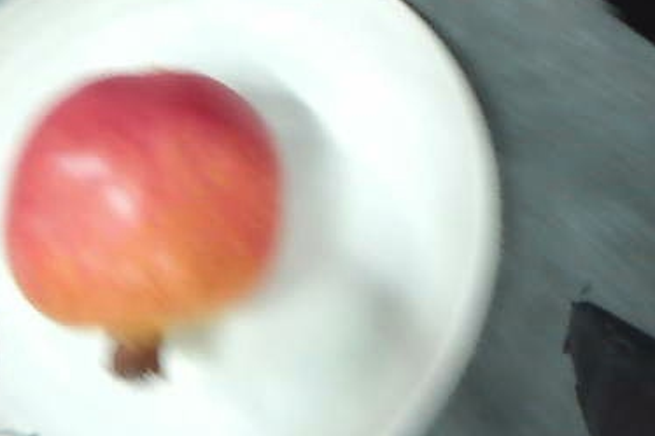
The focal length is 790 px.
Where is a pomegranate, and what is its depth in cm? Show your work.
Location: (144, 205)
Edge pixels: (41, 310), (246, 104)
Apparent size = √((246 - 41)² + (310 - 104)²) = 291 px
Actual size ≈ 7.8 cm
Distance from the camera = focal length × actual size / apparent size = 790 × 7.8 / 291 = 21.2 cm
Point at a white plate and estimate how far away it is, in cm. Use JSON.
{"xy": [288, 407], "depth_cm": 23.4}
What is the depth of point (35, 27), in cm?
29.1
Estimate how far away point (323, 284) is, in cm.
24.9
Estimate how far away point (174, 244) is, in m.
0.198
